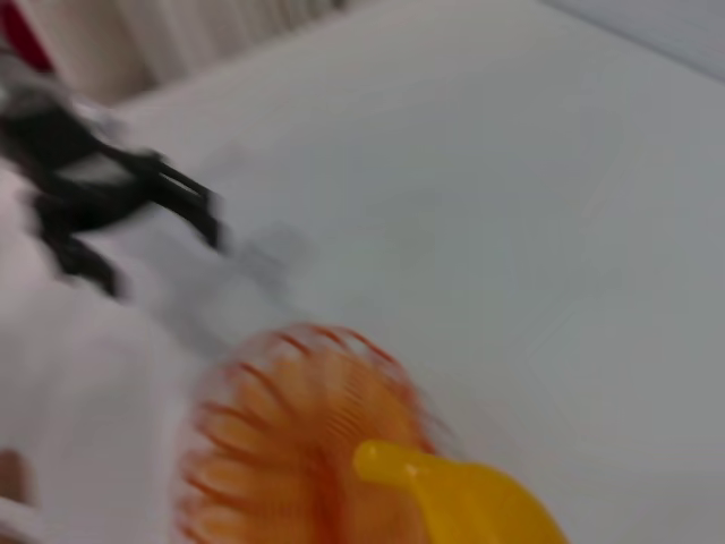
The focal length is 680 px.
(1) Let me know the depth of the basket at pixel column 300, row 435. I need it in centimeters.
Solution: I'd say 38.3 centimeters.
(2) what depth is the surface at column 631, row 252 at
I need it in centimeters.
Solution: 43.1 centimeters, roughly.
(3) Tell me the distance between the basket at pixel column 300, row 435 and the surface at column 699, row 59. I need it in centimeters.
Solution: Looks like 43.4 centimeters.
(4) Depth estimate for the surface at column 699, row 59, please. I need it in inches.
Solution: Depth: 21.8 inches.
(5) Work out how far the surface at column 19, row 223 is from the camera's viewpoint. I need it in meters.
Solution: Looks like 0.642 meters.
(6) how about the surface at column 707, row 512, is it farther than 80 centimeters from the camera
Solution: no
